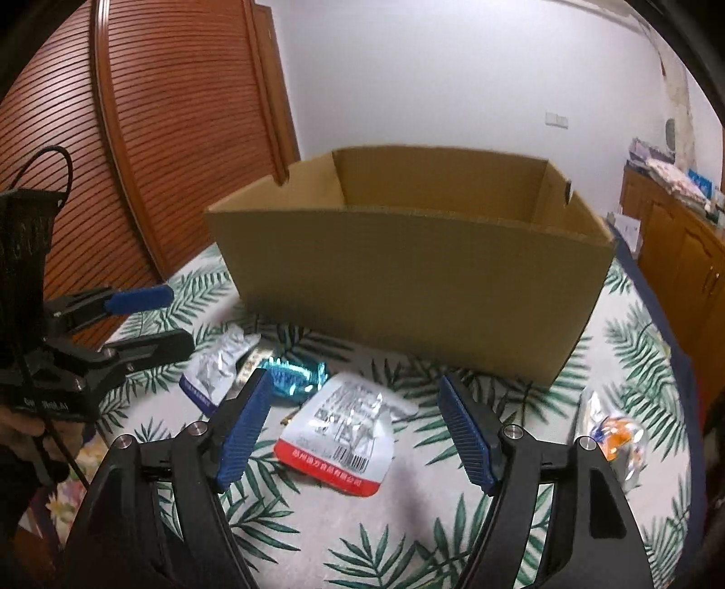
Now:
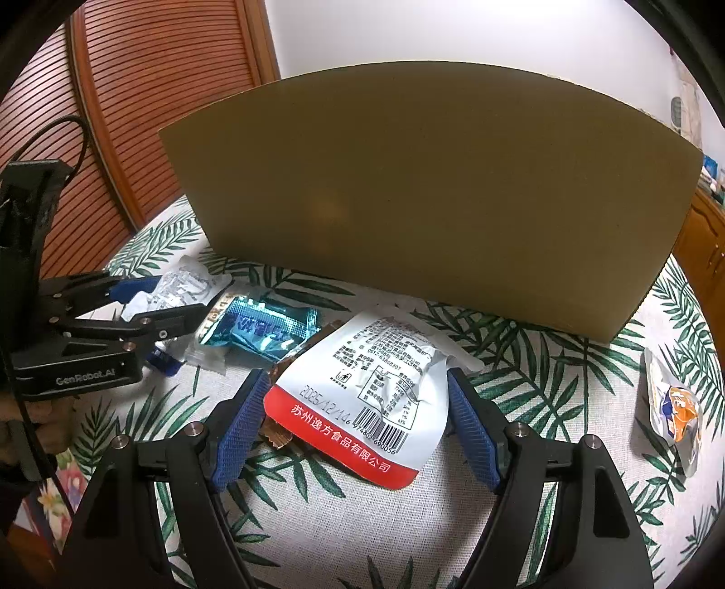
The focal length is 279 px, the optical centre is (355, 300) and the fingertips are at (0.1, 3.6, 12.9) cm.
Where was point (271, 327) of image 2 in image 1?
[295, 378]
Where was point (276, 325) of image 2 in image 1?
[298, 376]
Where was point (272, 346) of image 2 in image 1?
[297, 390]
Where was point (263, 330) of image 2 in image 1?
[289, 380]
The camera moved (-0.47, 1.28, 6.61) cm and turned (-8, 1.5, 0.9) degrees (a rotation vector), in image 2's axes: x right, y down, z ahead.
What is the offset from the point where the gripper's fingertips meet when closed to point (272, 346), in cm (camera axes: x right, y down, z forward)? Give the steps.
In image 1: (297, 390)
Lens distortion: small
With the camera's turn undone = (297, 390) rotated by (8, -1.5, -0.9) degrees = (293, 350)
Parallax in x = 293 − 272 = 21 px
Pixels from centre = 293 − 355 = -62 px
Depth = (focal length × move right − pixels from centre × move ahead) ÷ parallax = (279 × (-0.47) − (-62) × 6.61) ÷ 21 = (-131.13 − (-409.82)) ÷ 21 = 278.69 ÷ 21 = 13.3 cm
Right of the camera ≈ -4.1 cm
Down from the camera ≈ 2.3 cm
Offset = (right, down, depth) − fingertips = (-4.1, 2.3, 13.3) − (0.1, 3.6, 12.9) = (-4.2, -1.3, 0.4) cm
Would closing now pinch that exact spot? maybe
